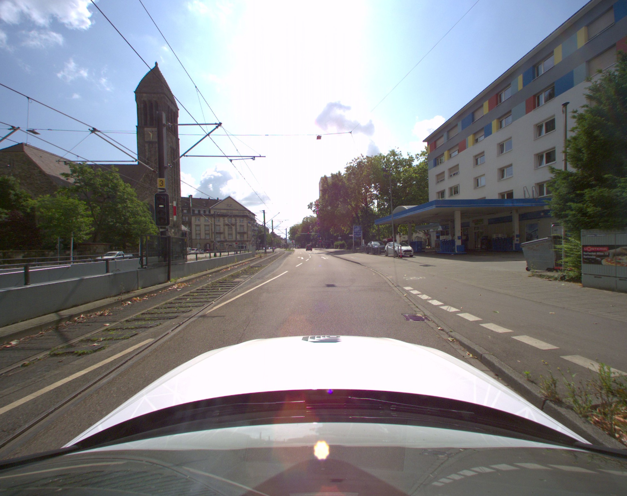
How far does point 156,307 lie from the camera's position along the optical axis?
619cm

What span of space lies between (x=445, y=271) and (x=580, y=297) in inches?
232

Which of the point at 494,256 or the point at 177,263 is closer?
the point at 177,263

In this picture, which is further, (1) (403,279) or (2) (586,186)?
(1) (403,279)

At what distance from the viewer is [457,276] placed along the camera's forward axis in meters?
9.65

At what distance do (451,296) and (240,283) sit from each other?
7563 millimetres

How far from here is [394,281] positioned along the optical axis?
31.9ft

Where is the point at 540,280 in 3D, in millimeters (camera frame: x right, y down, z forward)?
(7415, 1105, 7825)

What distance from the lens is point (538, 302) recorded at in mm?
5331

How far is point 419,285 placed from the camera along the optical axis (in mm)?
8651

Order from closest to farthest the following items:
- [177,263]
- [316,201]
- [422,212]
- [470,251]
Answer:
[177,263] < [422,212] < [470,251] < [316,201]

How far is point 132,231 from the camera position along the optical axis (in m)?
33.3

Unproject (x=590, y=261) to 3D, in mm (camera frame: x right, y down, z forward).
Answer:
(7349, 391, 6327)

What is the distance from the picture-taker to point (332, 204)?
161 ft

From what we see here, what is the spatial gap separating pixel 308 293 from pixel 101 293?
5.75 m

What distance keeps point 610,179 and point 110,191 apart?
153 ft

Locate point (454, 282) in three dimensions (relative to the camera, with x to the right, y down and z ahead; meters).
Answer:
(5.00, 1.28, 8.58)

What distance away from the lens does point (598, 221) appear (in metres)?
6.08

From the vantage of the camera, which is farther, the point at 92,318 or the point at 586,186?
the point at 586,186

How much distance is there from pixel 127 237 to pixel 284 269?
37052 millimetres

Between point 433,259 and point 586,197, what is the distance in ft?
42.0

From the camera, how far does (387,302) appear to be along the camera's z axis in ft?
21.1

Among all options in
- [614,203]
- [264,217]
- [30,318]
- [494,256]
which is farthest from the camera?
[264,217]
